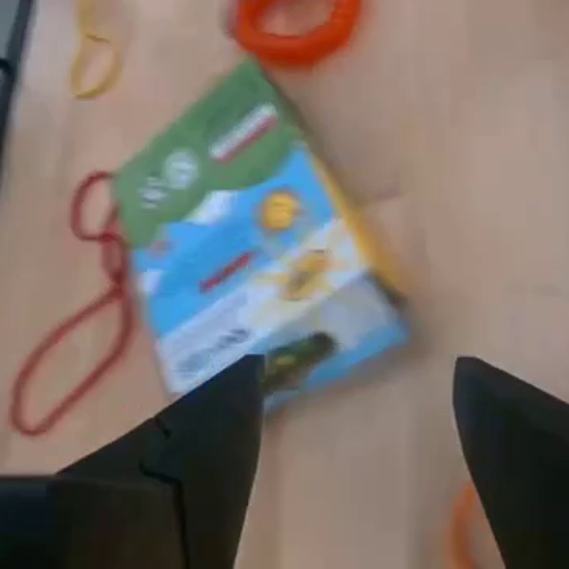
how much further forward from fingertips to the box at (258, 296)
~4.2 cm.
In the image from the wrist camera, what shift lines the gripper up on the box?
2.8 cm left / 0.1 cm up.
